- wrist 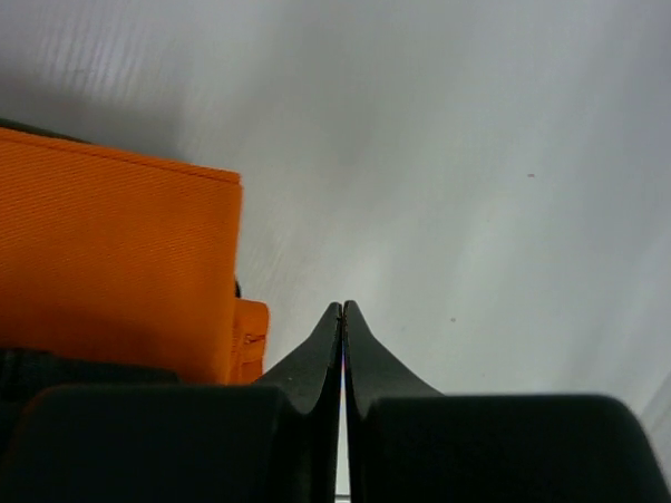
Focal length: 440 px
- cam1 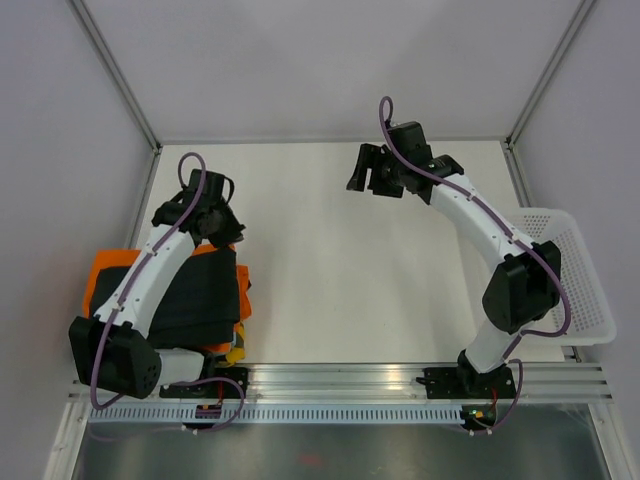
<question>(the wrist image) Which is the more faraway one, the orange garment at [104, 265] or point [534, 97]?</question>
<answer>point [534, 97]</answer>
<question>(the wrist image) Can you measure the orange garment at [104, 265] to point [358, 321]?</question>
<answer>10.6 centimetres</answer>
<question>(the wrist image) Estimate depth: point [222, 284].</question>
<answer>19.2 centimetres</answer>
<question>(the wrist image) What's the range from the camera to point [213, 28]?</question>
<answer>25.6 centimetres</answer>
